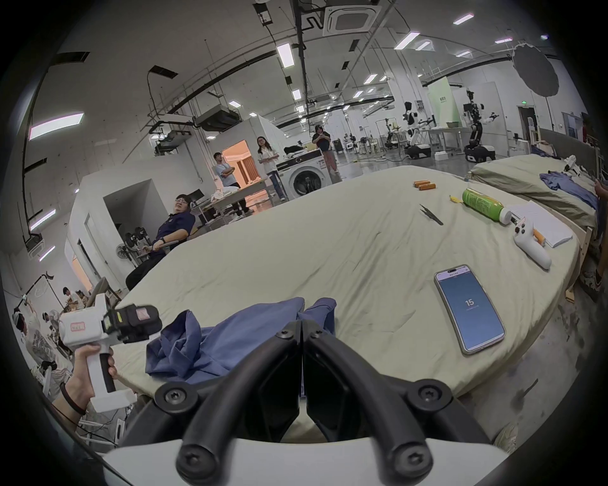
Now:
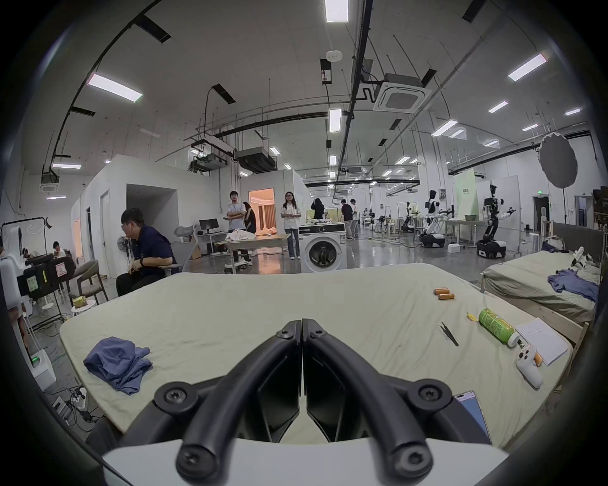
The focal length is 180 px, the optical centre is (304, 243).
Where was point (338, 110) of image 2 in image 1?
[286, 44]
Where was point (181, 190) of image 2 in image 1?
[156, 177]
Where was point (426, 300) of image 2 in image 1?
[406, 193]
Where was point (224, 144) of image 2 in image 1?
[181, 116]
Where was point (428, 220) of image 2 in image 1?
[410, 132]
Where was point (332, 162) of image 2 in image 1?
[297, 97]
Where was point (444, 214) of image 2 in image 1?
[425, 124]
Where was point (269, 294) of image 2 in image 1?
[256, 228]
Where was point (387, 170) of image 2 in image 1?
[358, 92]
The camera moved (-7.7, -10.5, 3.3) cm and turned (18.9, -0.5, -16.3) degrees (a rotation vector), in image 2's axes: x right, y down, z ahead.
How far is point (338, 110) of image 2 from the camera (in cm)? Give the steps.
In image 1: (286, 44)
Lens distortion: too large to triangulate
Estimated depth ~ 337.8 cm
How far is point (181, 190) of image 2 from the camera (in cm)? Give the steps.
In image 1: (156, 177)
Lens distortion: too large to triangulate
Estimated depth ~ 496.4 cm
